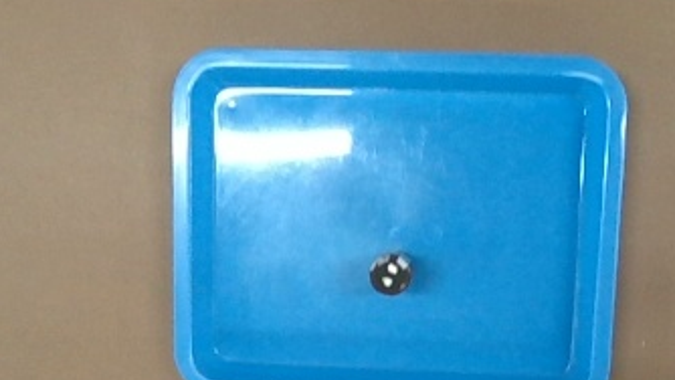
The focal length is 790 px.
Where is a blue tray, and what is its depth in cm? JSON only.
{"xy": [326, 162], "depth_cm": 60.8}
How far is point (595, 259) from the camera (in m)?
0.58
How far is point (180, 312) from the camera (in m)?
0.61
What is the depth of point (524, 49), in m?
0.59
